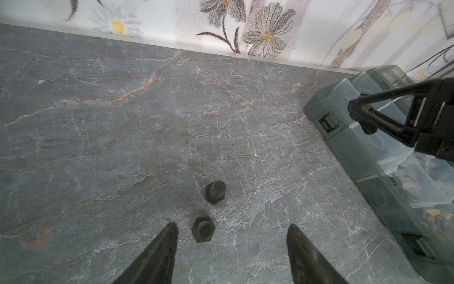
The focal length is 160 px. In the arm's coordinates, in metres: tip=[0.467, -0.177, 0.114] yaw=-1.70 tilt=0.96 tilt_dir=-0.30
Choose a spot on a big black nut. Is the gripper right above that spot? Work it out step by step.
Big black nut: pixel (202, 230)
Going straight down, the gripper lands at: (214, 230)
Gap right in the image ≈ -0.011 m
Gap up in the image ≈ 0.001 m
Image right, in the arm's axes = (cos(yaw), sin(yaw)) = (cos(-1.70), sin(-1.70)) = (-0.129, -0.992)
Image up, in the arm's axes = (-sin(yaw), cos(yaw)) = (0.992, -0.129)
Move = gap right × image right + gap up × image up = -0.011 × (-0.129, -0.992) + 0.001 × (0.992, -0.129) = (0.002, 0.011) m
Target = tip + move = (0.467, -0.177) + (0.002, 0.011) = (0.469, -0.166) m
Distance to move = √(0.002² + 0.011²) = 0.011 m
Lined up (within 0.02 m)? 0.011 < 0.02, so yes
